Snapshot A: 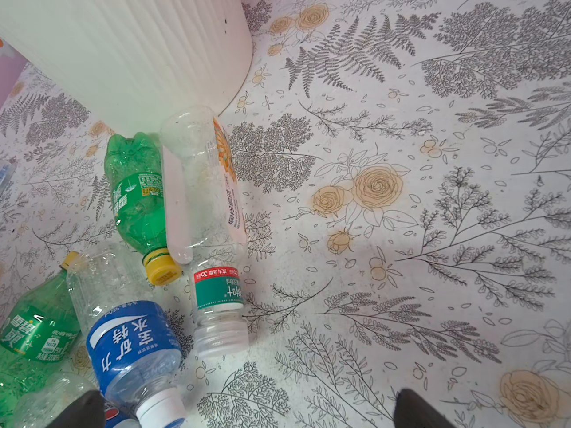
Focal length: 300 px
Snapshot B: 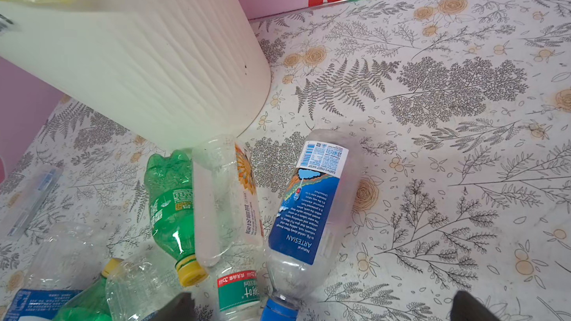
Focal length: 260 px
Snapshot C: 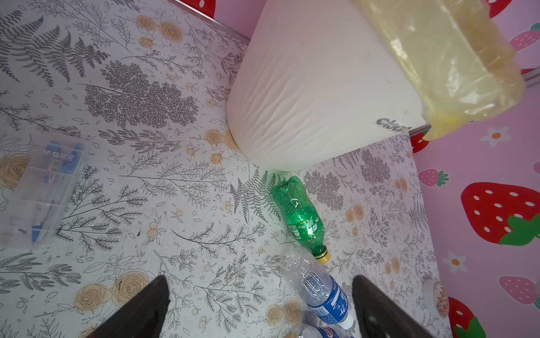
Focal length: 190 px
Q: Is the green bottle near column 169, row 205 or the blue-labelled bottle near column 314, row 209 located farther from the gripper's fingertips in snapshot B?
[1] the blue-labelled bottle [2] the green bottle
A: [2] the green bottle
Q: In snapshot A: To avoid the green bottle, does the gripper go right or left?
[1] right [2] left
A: [1] right
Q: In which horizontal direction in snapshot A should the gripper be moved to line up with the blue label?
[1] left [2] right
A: [1] left
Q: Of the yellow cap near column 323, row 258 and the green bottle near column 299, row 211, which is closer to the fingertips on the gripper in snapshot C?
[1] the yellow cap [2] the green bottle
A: [2] the green bottle
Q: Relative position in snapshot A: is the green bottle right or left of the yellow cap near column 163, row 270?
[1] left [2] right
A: [1] left
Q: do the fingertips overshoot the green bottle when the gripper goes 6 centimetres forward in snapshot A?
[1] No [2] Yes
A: [1] No
